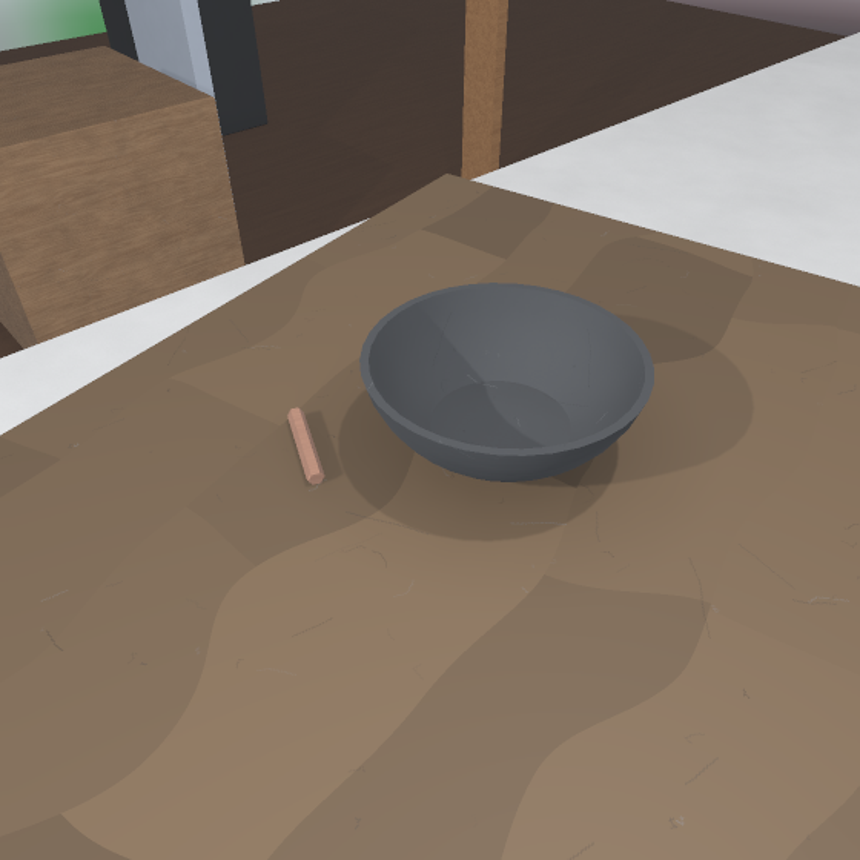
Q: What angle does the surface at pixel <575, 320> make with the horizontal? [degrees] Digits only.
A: 70
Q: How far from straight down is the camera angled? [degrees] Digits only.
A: 49
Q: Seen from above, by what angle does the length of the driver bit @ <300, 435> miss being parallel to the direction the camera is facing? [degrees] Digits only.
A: 18
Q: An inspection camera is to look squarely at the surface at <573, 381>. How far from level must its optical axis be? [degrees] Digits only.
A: 45
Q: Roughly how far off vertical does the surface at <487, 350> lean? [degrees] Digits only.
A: 43
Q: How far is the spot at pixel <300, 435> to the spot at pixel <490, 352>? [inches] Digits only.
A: 3.2
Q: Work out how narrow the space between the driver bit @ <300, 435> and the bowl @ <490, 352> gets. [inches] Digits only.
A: 1.1
